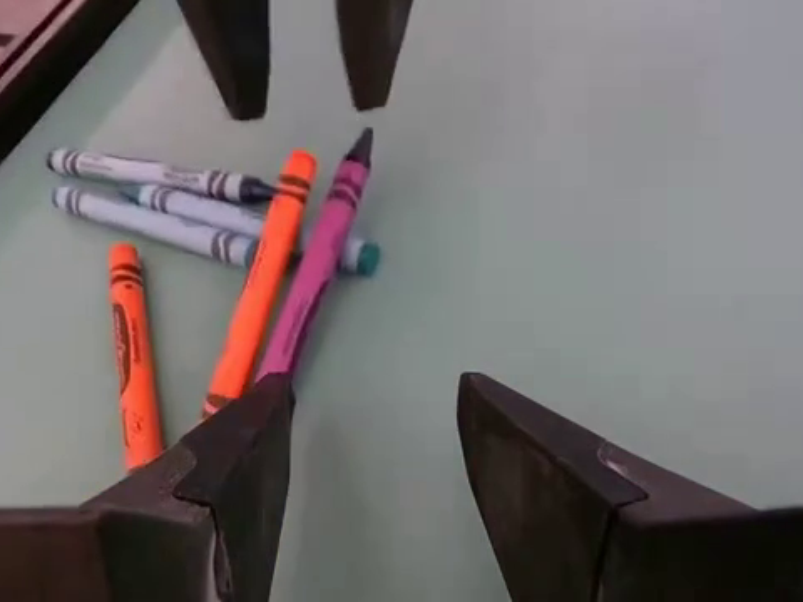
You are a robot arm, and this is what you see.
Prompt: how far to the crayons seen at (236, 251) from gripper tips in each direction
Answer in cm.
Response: 3.5 cm left / 1.8 cm up / 5.1 cm forward.

